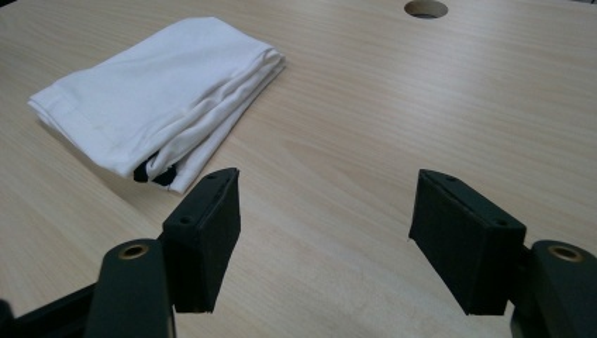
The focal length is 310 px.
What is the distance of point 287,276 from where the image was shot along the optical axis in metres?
0.180

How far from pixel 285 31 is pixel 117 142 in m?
0.221

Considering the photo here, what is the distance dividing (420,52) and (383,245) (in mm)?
215

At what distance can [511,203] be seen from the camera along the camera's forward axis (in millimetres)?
200

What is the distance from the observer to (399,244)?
0.617ft

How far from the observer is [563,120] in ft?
0.788

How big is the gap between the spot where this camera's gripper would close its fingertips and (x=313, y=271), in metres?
0.088

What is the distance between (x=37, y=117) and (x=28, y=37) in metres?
0.185

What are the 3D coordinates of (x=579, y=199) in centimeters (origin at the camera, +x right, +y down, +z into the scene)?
(18.4, 2.0, 19.9)

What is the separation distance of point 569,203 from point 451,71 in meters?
0.149

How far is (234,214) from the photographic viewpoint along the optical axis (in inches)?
3.68

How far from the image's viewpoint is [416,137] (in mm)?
239

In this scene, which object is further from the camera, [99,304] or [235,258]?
[235,258]

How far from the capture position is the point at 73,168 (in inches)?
9.60

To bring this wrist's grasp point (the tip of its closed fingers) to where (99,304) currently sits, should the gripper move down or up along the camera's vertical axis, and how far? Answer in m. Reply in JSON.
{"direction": "down", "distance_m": 0.016}

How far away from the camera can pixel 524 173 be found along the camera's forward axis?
0.213 meters

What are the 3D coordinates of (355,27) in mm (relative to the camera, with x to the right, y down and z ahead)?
(65, -161, 346)

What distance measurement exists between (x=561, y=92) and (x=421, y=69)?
0.115 m

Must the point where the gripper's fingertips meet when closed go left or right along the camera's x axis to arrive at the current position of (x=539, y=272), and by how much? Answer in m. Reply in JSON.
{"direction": "right", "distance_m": 0.040}

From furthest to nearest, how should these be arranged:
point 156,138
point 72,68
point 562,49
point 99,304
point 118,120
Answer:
point 72,68
point 562,49
point 118,120
point 156,138
point 99,304

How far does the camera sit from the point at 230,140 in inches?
9.89

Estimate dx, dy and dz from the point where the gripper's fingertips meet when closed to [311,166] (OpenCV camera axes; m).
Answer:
(0.002, -0.008, 0.116)

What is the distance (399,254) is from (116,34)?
0.410 meters

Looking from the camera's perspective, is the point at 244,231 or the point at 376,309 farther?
the point at 244,231

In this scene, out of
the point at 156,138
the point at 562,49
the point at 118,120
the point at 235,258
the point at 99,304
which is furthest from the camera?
the point at 562,49

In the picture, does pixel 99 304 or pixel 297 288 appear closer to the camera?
pixel 99 304

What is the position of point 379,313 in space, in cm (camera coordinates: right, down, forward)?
(4.4, 7.8, 16.5)
